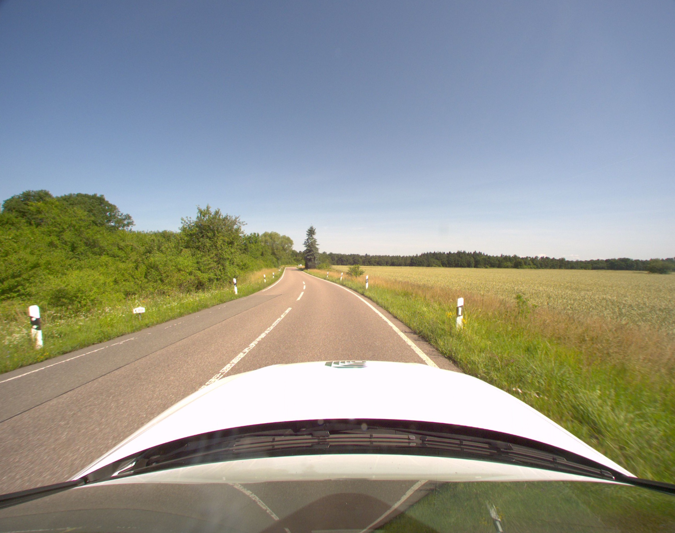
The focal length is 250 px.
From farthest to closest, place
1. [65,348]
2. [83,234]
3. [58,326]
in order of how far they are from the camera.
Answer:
[83,234] → [58,326] → [65,348]

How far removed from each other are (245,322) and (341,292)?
776cm

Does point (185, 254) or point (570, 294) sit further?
point (185, 254)

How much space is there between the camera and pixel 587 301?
1311 centimetres

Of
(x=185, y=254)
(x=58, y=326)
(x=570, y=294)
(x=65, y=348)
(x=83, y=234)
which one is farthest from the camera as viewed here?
(x=83, y=234)

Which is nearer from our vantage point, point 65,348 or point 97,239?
point 65,348

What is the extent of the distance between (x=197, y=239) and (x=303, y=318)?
1574 cm

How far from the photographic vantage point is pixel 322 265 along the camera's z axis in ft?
233

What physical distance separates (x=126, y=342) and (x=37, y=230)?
2627 centimetres

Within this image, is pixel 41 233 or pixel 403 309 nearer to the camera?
pixel 403 309

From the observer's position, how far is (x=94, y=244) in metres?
24.4

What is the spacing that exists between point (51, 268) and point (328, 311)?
16816 millimetres

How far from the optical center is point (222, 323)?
7.31m

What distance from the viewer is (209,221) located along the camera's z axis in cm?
1946

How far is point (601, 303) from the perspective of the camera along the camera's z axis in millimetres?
12433

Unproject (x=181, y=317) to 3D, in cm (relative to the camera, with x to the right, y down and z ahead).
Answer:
(-553, 177, 869)

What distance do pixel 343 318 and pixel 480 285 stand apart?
68.3 feet

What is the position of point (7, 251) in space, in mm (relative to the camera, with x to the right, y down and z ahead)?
(-20364, -812, 15346)

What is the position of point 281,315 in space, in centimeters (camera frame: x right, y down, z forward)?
(-198, 161, 819)

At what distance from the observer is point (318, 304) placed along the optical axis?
409 inches

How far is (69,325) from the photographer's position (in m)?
6.48

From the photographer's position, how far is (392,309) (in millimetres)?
8267

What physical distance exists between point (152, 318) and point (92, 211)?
73582 mm
